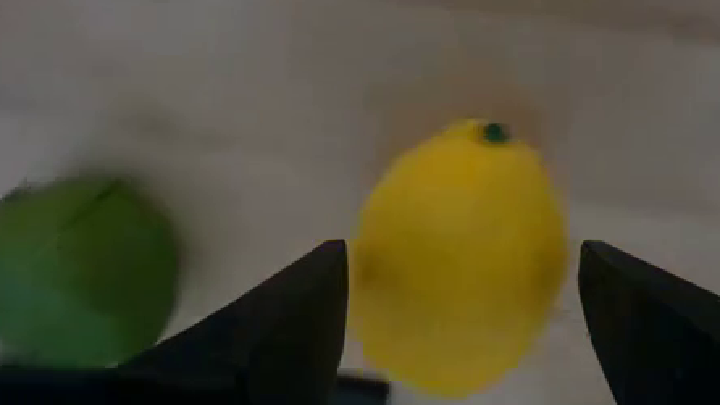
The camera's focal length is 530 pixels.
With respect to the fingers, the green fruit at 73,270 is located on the left.
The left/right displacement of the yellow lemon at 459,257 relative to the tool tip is 3mm left.
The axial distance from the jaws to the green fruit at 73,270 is 11mm.
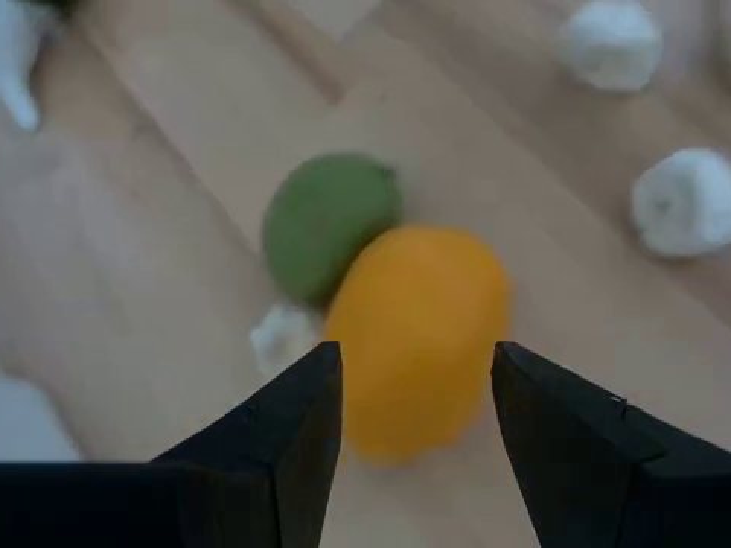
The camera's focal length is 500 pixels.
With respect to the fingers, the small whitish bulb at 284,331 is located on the left.
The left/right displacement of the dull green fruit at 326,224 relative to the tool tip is 28mm left.
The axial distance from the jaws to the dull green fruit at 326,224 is 73mm.
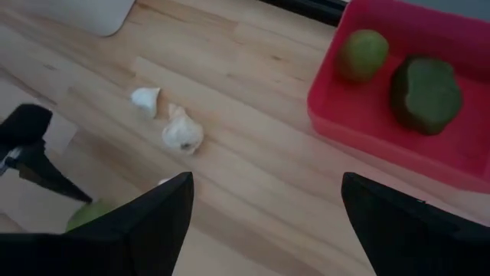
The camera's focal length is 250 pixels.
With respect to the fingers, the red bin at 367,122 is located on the right.
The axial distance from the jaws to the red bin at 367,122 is 153mm.
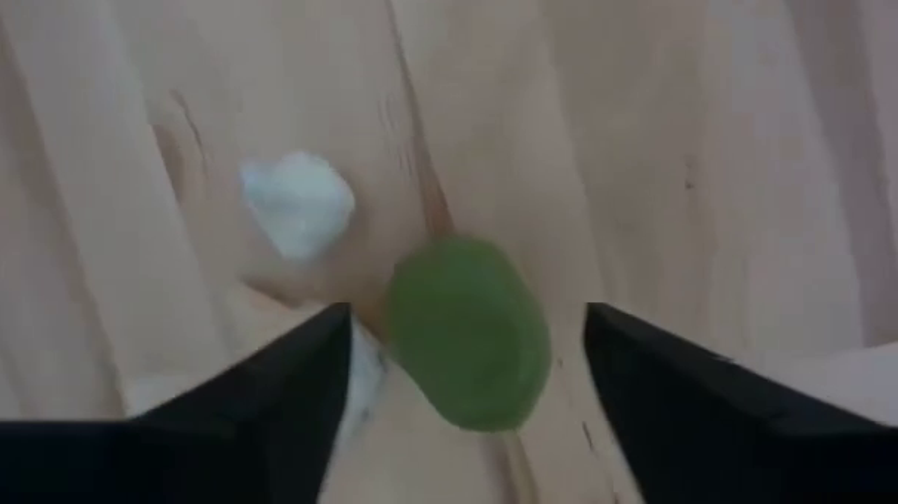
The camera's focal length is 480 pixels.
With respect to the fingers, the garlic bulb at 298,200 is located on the left.
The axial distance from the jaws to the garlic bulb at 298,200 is 44mm.
